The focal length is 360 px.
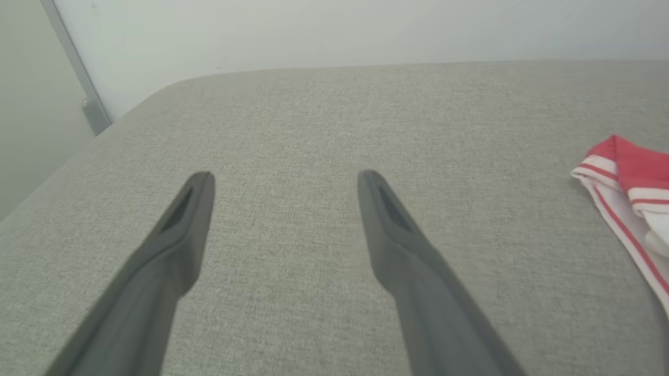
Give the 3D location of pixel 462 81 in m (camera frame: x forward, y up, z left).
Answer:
(0.394, 0.116, -0.139)

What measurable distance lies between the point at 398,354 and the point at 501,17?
573mm

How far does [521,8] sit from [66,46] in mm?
897

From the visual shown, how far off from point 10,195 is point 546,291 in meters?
0.872

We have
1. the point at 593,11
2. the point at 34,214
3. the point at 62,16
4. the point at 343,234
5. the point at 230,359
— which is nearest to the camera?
the point at 230,359

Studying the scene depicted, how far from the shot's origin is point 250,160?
0.309m

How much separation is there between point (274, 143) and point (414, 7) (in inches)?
16.03

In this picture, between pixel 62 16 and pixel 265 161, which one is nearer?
pixel 265 161

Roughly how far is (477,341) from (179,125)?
384 mm

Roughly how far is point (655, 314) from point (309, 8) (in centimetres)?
59.7

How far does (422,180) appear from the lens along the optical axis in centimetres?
26.9

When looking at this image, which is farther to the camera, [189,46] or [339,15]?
[189,46]

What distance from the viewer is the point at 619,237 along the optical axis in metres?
0.219

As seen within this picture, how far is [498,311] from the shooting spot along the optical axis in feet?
0.645

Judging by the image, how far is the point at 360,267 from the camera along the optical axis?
8.68 inches

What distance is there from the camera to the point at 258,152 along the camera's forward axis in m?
0.317

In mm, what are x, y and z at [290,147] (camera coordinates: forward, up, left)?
(317, 36, 39)

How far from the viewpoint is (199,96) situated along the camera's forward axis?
445 millimetres

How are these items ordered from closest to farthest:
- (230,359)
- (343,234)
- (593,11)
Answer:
1. (230,359)
2. (343,234)
3. (593,11)

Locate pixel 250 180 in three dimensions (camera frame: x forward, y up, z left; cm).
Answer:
(28.8, 0.7, 6.8)

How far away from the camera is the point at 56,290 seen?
22.9 centimetres

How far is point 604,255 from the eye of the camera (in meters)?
0.212

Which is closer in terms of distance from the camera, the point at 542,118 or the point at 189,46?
the point at 542,118
